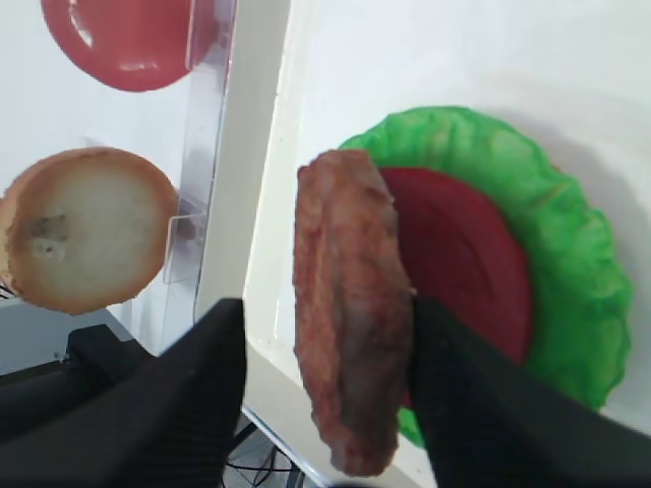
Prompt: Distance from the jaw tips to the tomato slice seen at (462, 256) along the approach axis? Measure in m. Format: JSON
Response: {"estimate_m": 0.032}

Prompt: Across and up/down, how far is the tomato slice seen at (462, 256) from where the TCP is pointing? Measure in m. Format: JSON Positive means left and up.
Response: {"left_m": -0.041, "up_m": 0.005}

